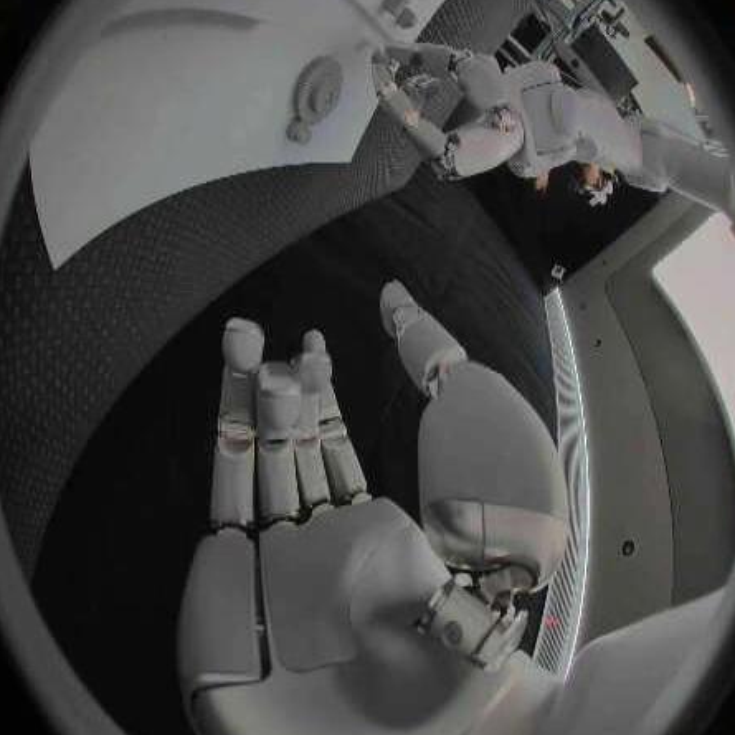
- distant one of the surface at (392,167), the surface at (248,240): the surface at (392,167)
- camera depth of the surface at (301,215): 0.321 meters
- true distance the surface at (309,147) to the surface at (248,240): 0.123 meters
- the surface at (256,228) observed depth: 0.251 meters
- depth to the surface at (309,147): 0.217 meters
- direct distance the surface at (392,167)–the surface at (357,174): 0.181 meters
